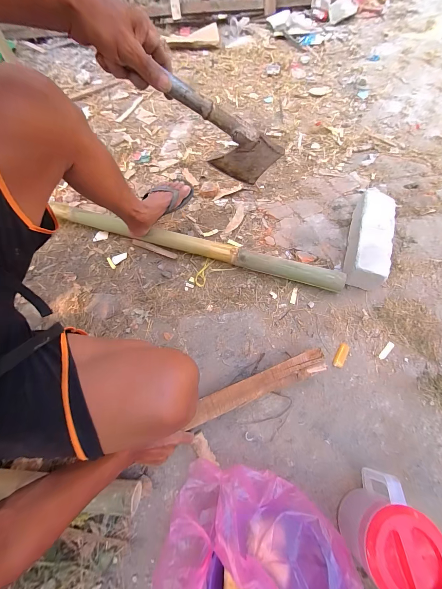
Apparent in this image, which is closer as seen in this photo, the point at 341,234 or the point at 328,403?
the point at 328,403

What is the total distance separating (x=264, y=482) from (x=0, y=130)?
2.529ft

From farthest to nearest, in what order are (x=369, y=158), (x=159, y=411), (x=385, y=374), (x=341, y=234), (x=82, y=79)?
(x=82, y=79), (x=369, y=158), (x=341, y=234), (x=385, y=374), (x=159, y=411)

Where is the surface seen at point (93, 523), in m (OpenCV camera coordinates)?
(-0.272, 0.491, 0.535)

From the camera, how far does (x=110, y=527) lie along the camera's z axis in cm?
54.1

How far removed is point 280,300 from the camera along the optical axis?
0.780 meters

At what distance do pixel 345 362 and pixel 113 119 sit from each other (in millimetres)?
1551

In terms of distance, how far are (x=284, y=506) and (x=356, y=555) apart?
18.3cm

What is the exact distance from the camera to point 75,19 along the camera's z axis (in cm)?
27.7

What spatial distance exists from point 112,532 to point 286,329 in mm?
632

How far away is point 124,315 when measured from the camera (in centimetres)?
77.9

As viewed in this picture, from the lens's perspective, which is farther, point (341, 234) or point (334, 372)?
point (341, 234)

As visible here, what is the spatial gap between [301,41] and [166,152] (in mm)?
1331

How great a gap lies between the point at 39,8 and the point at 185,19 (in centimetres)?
222.8

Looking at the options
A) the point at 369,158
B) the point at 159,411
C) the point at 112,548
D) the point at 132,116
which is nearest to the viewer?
the point at 159,411

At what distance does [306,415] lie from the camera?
63.6 cm

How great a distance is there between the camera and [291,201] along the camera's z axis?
0.982 metres

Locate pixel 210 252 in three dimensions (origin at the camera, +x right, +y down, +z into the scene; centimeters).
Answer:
(-3.5, -13.8, 81.7)

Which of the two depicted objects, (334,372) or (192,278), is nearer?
(334,372)

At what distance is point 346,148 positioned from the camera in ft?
3.699

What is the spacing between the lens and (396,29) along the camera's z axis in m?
1.679

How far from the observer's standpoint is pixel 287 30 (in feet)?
5.496

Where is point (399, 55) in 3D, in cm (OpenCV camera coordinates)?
(106.5, -142.3, 148.7)
